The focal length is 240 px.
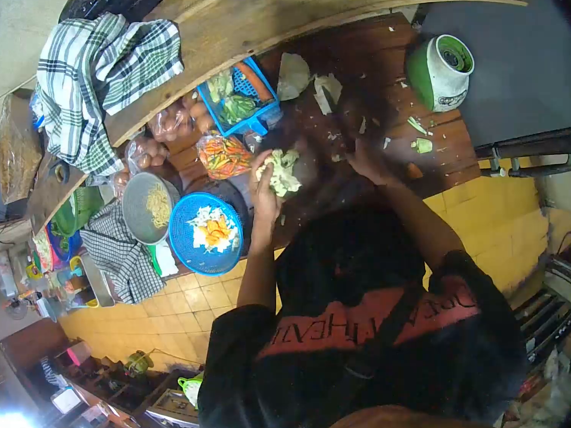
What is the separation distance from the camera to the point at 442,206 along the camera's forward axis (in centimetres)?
123.0

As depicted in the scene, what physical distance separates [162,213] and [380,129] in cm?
72.2

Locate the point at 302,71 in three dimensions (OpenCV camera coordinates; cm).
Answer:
(5.2, -37.7, 53.8)

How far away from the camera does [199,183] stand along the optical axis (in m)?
0.699

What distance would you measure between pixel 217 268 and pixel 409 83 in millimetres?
780

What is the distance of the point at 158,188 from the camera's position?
0.699m

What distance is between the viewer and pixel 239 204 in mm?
688

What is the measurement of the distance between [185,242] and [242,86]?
19.94 inches

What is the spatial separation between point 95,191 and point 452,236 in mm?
1161

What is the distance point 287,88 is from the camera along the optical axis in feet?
1.813

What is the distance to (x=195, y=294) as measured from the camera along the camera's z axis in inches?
64.25

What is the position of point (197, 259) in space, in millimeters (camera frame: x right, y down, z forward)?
(-256, 134, 648)

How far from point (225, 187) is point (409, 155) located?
1.786 ft

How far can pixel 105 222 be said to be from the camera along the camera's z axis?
0.687 meters

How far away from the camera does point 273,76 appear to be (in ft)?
2.034

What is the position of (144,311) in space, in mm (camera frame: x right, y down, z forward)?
(-1327, 936, 1800)

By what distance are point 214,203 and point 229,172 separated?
108mm

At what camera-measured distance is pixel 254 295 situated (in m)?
0.460
